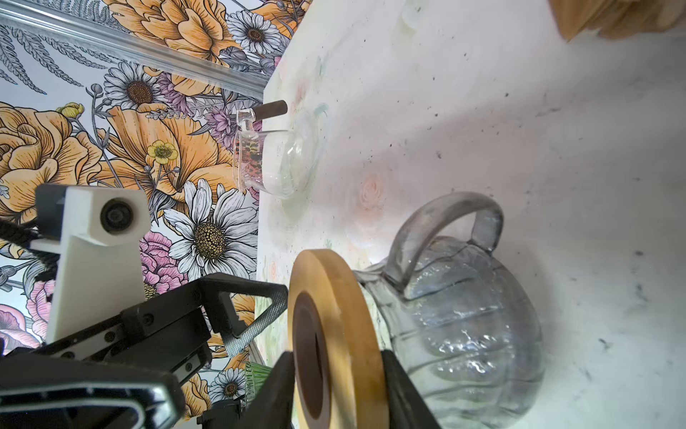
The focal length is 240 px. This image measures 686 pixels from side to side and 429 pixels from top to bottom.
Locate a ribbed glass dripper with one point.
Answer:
[463, 334]

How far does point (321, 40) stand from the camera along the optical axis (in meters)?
0.379

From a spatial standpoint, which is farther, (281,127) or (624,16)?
(281,127)

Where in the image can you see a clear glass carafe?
[274,159]

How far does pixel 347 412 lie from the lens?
76 millimetres

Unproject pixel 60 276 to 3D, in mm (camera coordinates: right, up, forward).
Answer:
(-151, -25, 131)

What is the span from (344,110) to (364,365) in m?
0.298

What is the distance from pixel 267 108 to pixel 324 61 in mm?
119

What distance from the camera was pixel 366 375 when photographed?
0.074m

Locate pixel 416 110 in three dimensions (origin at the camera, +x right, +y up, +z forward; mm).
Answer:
(70, 95, 208)

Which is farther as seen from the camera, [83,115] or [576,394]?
[83,115]

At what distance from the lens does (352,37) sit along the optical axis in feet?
0.989

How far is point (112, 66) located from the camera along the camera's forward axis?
59.8 centimetres

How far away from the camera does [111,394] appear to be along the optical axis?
87 millimetres

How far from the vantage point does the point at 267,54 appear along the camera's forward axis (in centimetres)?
63.1

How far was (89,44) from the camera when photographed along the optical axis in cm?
57.1

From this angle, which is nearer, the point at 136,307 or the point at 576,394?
the point at 576,394

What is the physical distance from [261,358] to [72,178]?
618 mm

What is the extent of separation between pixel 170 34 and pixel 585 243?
0.826m
